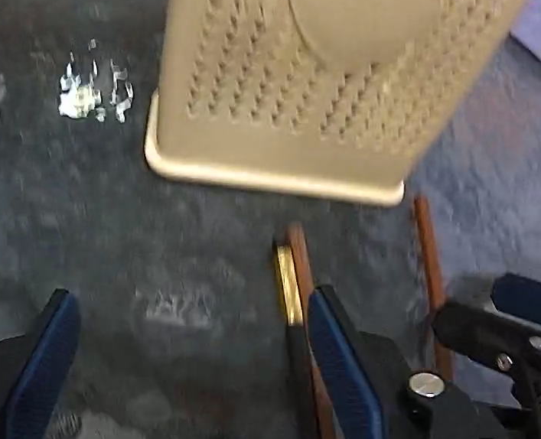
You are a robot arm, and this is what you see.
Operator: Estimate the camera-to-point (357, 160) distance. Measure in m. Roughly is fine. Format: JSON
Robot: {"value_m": 0.22}
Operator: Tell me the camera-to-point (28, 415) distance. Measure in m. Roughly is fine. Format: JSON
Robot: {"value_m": 0.07}
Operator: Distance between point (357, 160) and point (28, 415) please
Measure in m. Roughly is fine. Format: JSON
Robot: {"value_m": 0.18}
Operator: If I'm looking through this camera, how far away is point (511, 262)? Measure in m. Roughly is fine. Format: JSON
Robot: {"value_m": 0.25}
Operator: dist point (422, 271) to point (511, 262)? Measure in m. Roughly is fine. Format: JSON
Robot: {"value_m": 0.07}
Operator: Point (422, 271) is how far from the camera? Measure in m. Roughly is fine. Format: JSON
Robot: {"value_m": 0.22}
